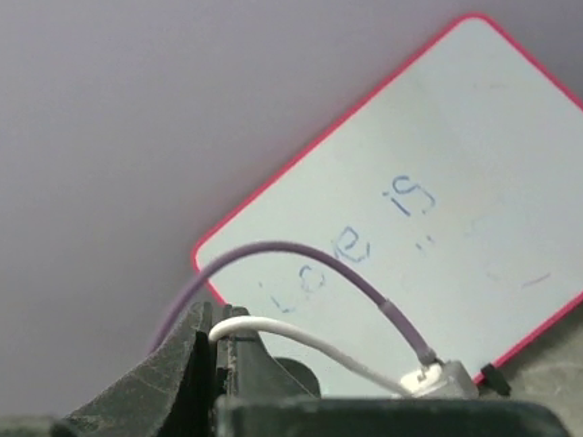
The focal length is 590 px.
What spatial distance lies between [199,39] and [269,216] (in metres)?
0.199

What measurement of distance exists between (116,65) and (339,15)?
23.2 cm

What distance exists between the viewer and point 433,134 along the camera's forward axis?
2.089 ft

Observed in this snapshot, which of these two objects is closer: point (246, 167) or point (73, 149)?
point (73, 149)

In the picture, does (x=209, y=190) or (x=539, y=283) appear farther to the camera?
(x=209, y=190)

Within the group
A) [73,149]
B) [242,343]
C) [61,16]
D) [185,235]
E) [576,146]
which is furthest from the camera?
[185,235]

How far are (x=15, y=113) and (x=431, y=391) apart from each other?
441 mm

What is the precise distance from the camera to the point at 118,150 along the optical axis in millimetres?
593

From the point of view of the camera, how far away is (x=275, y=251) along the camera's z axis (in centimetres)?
64.1

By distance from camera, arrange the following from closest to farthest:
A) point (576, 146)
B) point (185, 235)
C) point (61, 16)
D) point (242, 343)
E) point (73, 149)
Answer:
point (242, 343) < point (61, 16) < point (73, 149) < point (576, 146) < point (185, 235)

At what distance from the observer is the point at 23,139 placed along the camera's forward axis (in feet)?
1.812

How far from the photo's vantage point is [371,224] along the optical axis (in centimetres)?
63.0

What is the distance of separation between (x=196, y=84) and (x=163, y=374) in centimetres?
53.1

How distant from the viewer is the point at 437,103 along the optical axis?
0.641 meters

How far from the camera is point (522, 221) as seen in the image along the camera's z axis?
1.993 feet

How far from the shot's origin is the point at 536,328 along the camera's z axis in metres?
0.587

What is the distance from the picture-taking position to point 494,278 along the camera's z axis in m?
0.602

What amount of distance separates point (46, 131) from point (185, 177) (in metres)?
0.152

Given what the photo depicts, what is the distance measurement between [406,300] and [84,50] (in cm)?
39.9

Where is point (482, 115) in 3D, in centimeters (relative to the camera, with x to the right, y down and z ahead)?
(19.7, -10.7, 63.3)

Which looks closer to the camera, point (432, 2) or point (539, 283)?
point (539, 283)

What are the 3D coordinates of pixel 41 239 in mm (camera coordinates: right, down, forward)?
(-269, 22, 608)

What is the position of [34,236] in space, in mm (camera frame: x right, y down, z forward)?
(-275, 19, 603)
